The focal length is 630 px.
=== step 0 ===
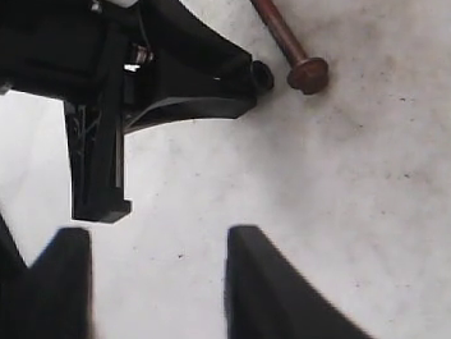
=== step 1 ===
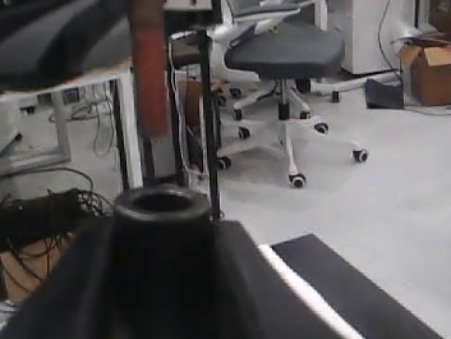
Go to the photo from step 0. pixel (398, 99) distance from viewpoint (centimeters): 28.4
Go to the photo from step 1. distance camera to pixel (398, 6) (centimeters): 368.4
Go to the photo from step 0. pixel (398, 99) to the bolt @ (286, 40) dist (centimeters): 6.4
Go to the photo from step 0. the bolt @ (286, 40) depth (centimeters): 31.4
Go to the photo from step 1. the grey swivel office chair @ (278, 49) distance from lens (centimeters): 272.0
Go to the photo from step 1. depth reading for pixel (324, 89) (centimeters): 363.9
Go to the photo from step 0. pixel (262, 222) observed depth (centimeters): 33.6
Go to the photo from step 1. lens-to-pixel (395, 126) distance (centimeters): 324.3
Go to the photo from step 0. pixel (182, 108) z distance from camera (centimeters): 30.4
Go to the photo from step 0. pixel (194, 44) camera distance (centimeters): 28.9
